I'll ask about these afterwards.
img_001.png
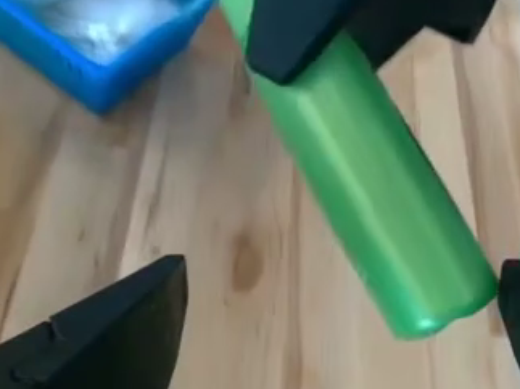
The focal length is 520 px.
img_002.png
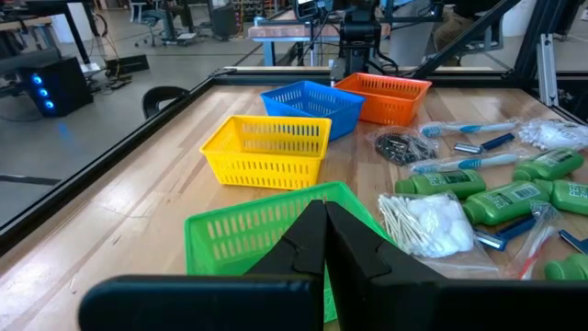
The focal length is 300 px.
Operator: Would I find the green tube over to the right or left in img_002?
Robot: right
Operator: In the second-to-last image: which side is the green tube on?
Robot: right
